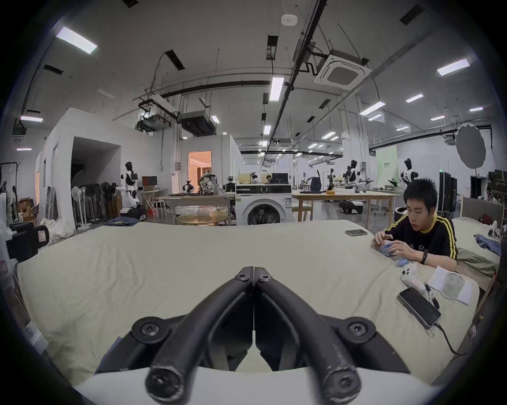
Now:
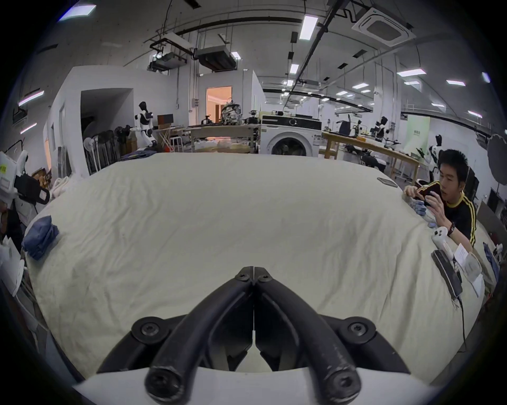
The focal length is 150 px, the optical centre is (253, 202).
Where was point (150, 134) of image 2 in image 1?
[134, 196]
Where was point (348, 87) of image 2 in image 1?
[318, 139]
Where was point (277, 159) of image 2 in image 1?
[248, 231]
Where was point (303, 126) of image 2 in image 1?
[274, 192]
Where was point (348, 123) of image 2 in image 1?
[318, 178]
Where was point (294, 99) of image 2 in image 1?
[270, 157]
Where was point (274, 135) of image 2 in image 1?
[248, 203]
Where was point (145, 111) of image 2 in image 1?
[130, 172]
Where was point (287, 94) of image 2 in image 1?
[263, 154]
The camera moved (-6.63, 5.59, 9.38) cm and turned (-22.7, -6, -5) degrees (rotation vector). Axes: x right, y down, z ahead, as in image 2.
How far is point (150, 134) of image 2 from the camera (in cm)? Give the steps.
In image 1: (134, 196)
Lens distortion: too large to triangulate
Depth ≈ 294.2 cm
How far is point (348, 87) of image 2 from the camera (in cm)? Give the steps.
In image 1: (318, 139)
Lens distortion: too large to triangulate
Depth ≈ 539.7 cm
